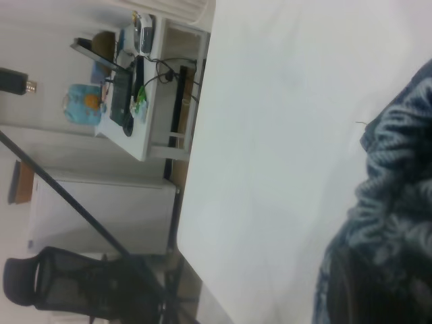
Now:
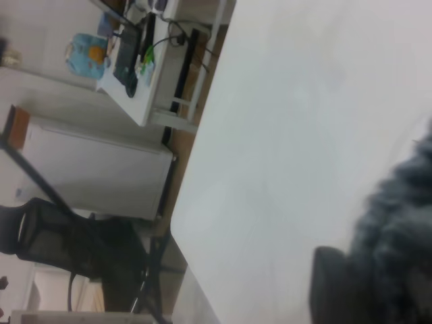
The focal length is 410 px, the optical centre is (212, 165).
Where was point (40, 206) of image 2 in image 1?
[53, 254]
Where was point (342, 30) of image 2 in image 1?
[297, 44]
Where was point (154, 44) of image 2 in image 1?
[145, 83]
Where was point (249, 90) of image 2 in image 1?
[230, 107]
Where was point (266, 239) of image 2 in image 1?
[261, 233]
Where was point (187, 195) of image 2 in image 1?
[190, 211]
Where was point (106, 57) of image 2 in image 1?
[101, 103]
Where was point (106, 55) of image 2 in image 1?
[102, 101]
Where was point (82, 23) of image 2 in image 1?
[75, 74]
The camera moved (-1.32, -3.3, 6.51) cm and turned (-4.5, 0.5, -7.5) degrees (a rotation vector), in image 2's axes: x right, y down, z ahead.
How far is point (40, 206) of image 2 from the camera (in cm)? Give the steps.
Match in image 1: (53, 254)
Lens distortion: small
Without the rotation = (53, 254) rotated by (4.5, -0.5, 7.5) degrees = (43, 200)
Parallax in y = 200 - 206 = -6 px, too small to triangulate
Estimated depth ≈ 217.2 cm
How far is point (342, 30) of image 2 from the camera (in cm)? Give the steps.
Match in image 1: (297, 44)
Lens distortion: small
Without the rotation = (297, 44) rotated by (4.5, -0.5, 7.5) degrees = (313, 21)
Parallax in x = 313 - 342 = -29 px
Pixels from centre = 313 - 212 = 101 px
Depth = (focal length · move right - pixels from centre · move ahead) / parallax = (410 · (-1.32) - 101 · 6.51) / (-29) = (-541.2 - 657.51) / (-29) = -1198.71 / (-29) = 41.3 cm
